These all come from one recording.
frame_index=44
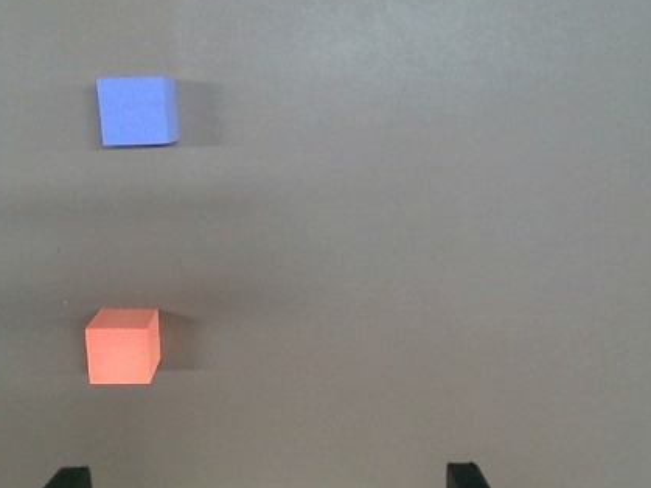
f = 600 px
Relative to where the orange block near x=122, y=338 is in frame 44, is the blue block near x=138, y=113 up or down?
up
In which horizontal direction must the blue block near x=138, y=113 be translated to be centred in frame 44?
right
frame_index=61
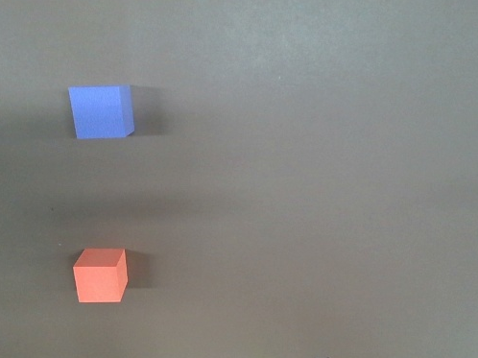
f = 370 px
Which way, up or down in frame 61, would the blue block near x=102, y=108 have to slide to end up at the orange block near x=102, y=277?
down
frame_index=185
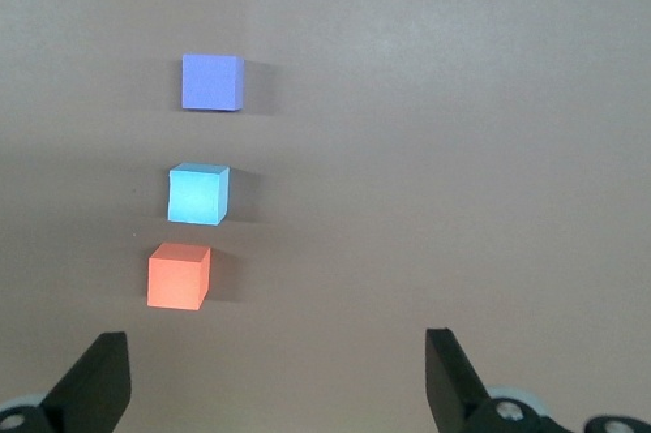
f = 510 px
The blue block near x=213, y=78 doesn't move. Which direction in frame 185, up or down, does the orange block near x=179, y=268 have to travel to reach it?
up
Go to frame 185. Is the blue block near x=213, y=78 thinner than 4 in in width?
yes
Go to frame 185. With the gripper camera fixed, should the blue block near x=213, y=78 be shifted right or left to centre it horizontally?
right
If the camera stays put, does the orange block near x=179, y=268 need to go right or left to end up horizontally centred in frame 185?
right
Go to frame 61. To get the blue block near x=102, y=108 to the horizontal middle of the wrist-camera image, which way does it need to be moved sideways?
right
